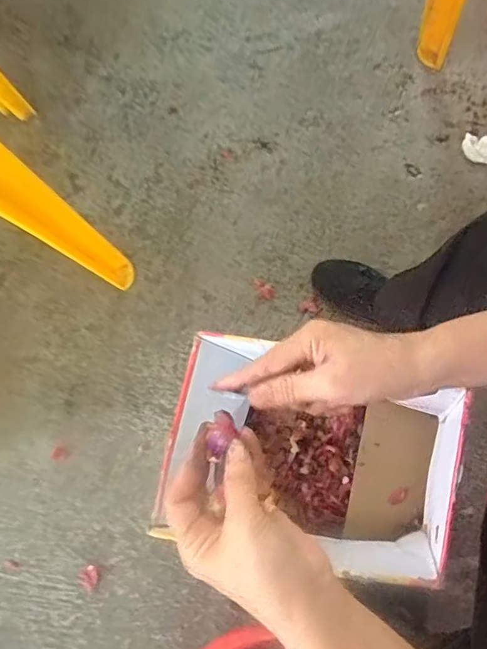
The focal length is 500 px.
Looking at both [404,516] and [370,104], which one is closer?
[404,516]

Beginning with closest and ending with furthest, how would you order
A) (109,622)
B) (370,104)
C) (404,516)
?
(404,516)
(109,622)
(370,104)

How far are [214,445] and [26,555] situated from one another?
66.3cm

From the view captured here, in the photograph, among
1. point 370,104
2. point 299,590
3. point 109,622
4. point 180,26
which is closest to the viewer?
point 299,590

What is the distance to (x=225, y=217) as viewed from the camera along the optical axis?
955mm

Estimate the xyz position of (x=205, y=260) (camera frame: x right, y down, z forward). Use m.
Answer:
(-0.050, -0.104, 0.935)

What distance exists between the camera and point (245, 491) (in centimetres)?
31.7

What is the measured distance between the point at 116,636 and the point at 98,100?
948 mm

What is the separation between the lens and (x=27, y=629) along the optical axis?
80.7cm

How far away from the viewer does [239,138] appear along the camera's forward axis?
0.988 meters

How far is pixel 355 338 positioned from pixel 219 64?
867 millimetres

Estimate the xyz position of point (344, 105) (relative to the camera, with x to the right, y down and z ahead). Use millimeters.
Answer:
(203, -398, 961)

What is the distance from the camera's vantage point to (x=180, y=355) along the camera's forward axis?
890 mm

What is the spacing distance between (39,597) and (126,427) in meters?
0.291

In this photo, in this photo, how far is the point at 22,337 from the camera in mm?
961

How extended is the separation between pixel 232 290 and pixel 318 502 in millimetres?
393

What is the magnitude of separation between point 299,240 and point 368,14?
0.479m

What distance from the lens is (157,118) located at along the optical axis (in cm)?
103.8

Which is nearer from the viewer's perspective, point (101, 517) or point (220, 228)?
point (101, 517)

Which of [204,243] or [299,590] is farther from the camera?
[204,243]

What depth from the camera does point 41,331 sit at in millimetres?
958

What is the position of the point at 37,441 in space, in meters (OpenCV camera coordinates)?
(-0.323, 0.203, 0.892)

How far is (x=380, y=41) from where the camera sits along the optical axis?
1000 mm
